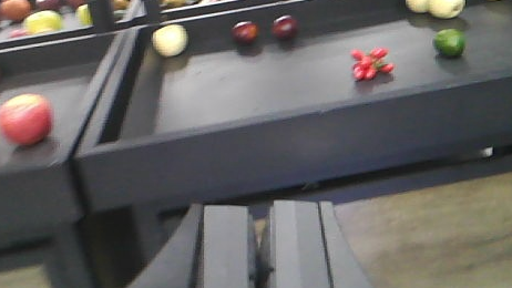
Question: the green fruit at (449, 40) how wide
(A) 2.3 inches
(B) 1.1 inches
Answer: A

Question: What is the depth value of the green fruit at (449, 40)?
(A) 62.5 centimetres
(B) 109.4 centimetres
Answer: B

